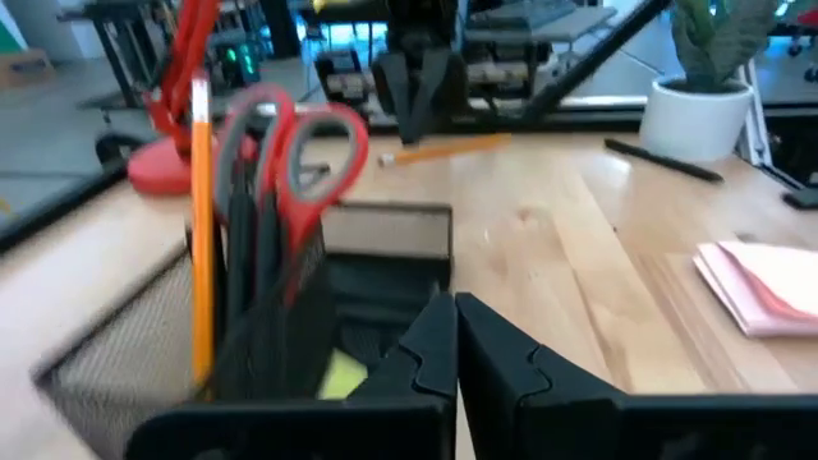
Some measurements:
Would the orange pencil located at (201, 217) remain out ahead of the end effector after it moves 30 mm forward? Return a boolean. True
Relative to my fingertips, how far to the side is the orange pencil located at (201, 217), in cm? left 9.7
